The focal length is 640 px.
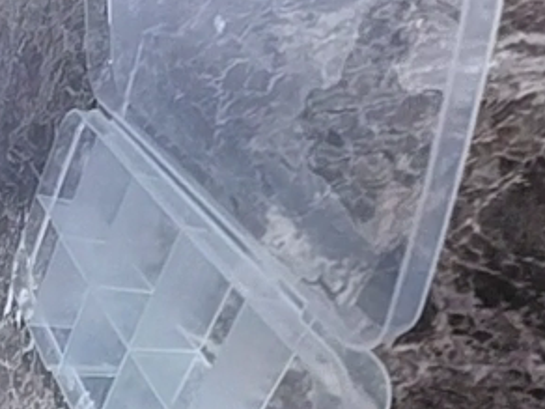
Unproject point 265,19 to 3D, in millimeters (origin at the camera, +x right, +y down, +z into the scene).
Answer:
(-1, -45, 151)

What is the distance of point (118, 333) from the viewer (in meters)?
0.176

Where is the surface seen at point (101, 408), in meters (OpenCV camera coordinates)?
(-0.050, 0.060, 0.177)

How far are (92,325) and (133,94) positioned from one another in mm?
72

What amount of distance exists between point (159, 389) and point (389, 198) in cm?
8.1

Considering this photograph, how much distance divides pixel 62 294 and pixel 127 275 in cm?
4.4

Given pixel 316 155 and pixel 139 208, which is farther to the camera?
pixel 139 208

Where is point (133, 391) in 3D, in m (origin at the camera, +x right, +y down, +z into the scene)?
(-0.038, 0.051, 0.166)

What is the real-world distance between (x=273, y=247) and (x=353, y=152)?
0.028 metres

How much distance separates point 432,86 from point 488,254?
0.033 m

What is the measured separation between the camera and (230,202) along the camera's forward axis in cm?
14.9

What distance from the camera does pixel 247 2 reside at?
158 millimetres

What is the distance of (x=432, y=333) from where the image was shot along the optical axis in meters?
0.104

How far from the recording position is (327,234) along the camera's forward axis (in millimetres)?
125

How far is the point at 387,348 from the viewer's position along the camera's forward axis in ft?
0.361

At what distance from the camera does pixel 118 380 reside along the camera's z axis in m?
0.172

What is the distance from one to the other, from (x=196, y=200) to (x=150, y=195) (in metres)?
0.022

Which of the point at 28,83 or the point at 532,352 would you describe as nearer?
the point at 532,352

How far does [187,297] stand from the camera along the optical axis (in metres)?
0.155

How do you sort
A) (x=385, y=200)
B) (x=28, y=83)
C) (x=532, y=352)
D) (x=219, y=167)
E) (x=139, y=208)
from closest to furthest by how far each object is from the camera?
(x=532, y=352)
(x=385, y=200)
(x=219, y=167)
(x=139, y=208)
(x=28, y=83)

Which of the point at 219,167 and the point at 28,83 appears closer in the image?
the point at 219,167

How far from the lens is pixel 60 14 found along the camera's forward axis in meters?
0.255

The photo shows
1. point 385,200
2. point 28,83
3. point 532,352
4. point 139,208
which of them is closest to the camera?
point 532,352
